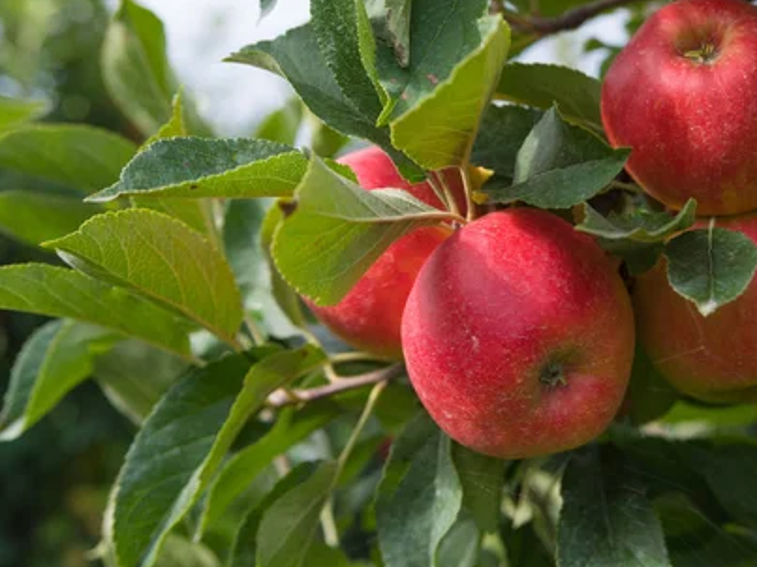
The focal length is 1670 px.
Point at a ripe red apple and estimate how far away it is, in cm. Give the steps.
Pixel: (519, 335)
Edge pixels: (504, 211), (534, 455)
Apparent size = sqrt((534 - 504)^2 + (455 - 211)^2) = 246 px
Physical size: about 7.8 cm
Distance = focal length * physical size / apparent size = 1670 * 7.8 / 246 = 53.0 cm
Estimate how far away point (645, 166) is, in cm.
55.9
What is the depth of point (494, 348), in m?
0.52
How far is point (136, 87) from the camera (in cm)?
76.1
